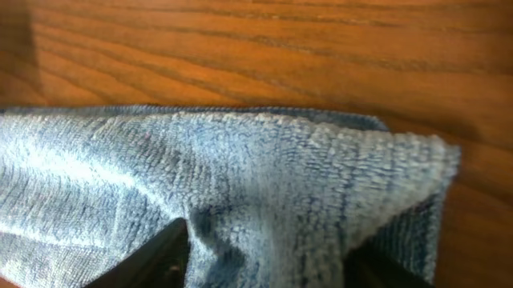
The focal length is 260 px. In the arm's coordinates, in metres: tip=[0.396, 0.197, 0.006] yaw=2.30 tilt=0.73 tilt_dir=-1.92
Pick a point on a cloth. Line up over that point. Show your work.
Cloth: pixel (289, 182)
Where the gripper would land: (257, 236)
Error right in the image ≈ 0.014 m
Error up in the image ≈ 0.020 m
Image right, in the arm's axes = (cos(yaw), sin(yaw)) = (cos(2.30), sin(2.30)) = (-0.666, 0.746)
Image up, in the arm's axes = (-sin(yaw), cos(yaw)) = (-0.746, -0.666)
Move = error right × image right + error up × image up = 0.014 × (-0.666, 0.746) + 0.020 × (-0.746, -0.666) = (-0.024, -0.003) m
New position = tip + move = (0.396, 0.197) + (-0.024, -0.003) = (0.372, 0.194) m
Distance to move = √((-0.024)² + (-0.003)²) = 0.024 m
Lined up before the move (within 0.02 m)? 0.024 ≥ 0.02, so no
